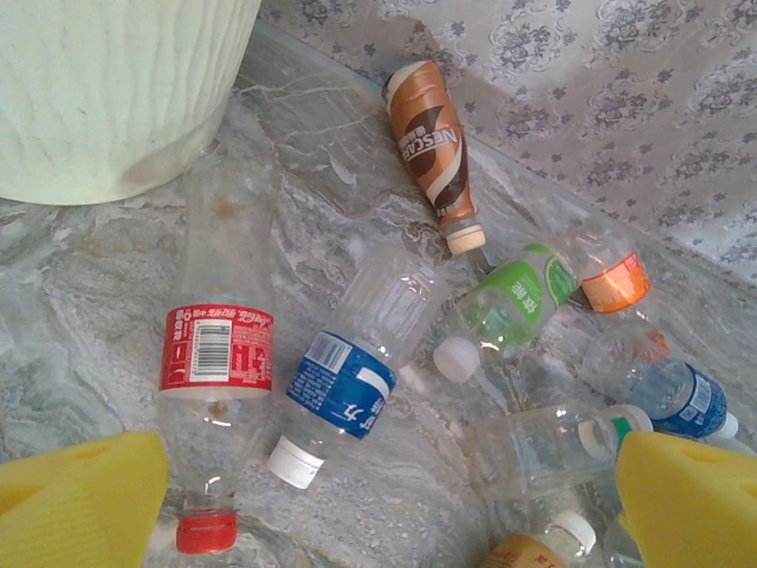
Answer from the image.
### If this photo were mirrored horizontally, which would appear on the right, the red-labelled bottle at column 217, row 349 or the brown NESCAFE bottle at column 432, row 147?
the red-labelled bottle

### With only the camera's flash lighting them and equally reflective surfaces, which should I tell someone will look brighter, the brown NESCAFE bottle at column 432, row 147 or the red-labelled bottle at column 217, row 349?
the red-labelled bottle

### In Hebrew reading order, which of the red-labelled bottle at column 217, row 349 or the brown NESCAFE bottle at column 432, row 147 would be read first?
the brown NESCAFE bottle

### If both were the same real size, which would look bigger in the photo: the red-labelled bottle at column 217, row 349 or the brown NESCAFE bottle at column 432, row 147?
the red-labelled bottle

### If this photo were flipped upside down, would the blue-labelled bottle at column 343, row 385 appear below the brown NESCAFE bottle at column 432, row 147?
no

